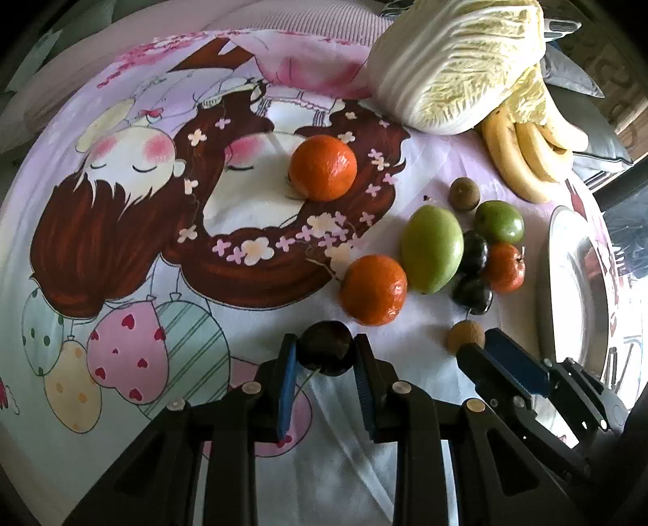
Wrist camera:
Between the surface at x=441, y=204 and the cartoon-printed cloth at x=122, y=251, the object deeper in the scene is the surface at x=441, y=204.
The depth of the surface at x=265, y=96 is 159 mm.
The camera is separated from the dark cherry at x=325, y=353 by 112 mm.
